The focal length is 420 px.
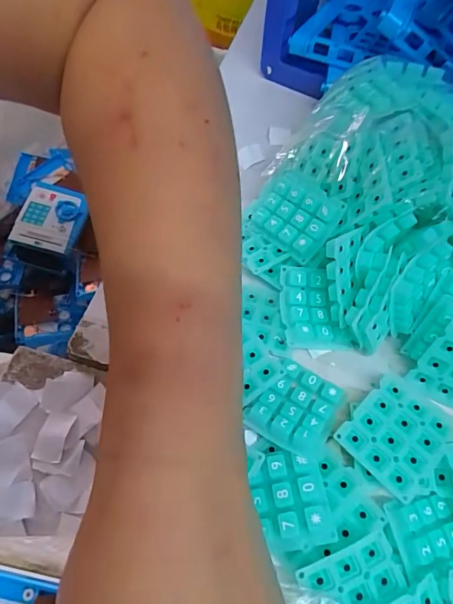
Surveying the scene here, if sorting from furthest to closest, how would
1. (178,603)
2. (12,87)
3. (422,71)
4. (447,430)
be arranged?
1. (422,71)
2. (447,430)
3. (12,87)
4. (178,603)

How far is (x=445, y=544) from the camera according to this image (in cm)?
22.7

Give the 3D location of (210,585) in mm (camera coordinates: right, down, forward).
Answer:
(-4, 78, 116)

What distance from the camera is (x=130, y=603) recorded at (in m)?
0.110

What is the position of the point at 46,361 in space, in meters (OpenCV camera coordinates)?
(-0.124, 0.041, 0.289)

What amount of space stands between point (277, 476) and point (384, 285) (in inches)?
5.16

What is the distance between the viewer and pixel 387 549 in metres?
0.215

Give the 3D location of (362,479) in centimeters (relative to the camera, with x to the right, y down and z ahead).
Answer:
(7.6, 9.9, 23.4)

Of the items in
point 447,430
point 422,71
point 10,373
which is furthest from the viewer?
point 422,71

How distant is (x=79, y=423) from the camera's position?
0.260m

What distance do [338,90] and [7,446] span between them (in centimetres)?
34.9

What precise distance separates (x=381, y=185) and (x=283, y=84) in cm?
25.3

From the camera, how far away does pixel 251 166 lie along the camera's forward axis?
0.385m

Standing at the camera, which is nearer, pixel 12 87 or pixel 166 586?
pixel 166 586

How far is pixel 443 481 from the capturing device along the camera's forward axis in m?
0.241

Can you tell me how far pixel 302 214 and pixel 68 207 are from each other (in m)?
0.736

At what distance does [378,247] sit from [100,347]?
194 mm

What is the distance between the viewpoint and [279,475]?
0.234 metres

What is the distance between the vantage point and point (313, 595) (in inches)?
8.01

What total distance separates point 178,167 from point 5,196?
3.453 feet

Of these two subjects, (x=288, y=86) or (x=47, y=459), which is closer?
(x=47, y=459)

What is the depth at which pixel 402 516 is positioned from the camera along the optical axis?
227 mm

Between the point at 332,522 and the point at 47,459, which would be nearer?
the point at 332,522
